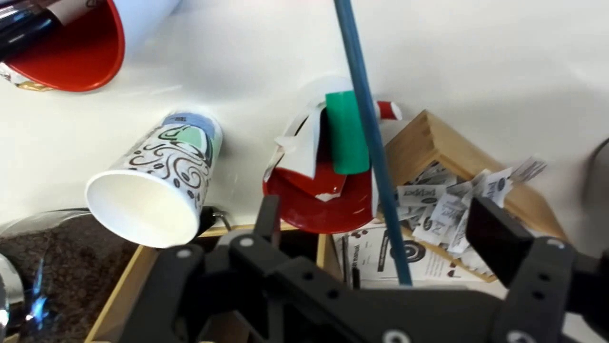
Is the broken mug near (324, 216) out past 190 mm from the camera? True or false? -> True.
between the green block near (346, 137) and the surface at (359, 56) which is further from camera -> green block near (346, 137)
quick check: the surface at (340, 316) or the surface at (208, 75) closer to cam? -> surface at (340, 316)
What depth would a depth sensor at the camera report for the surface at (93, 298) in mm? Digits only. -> 410
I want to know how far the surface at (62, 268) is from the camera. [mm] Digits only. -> 390
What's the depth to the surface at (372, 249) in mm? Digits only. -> 440
